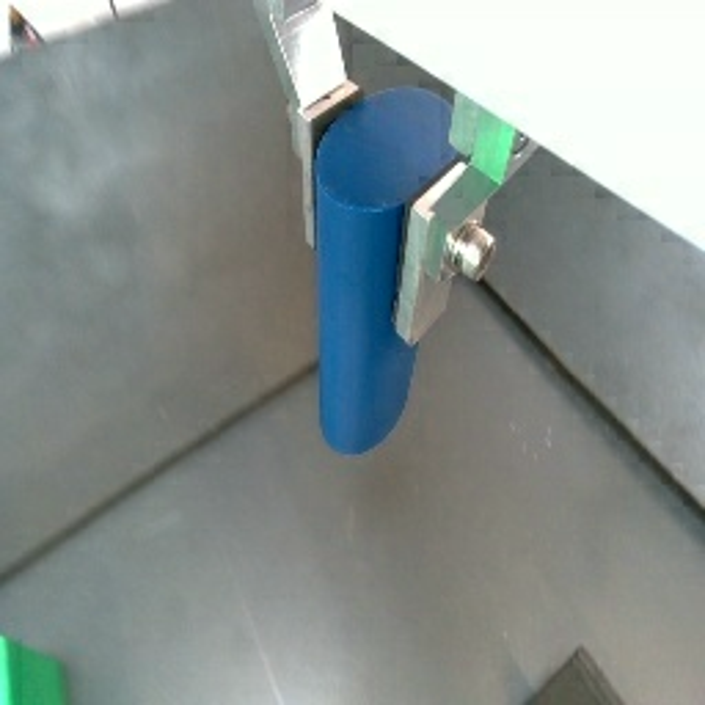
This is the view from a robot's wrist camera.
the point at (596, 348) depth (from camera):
12in
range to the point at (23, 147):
10in
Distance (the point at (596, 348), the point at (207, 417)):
11in
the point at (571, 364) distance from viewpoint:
12in
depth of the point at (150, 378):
11in
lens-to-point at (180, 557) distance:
11in
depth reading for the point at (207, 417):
12in
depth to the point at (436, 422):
12in
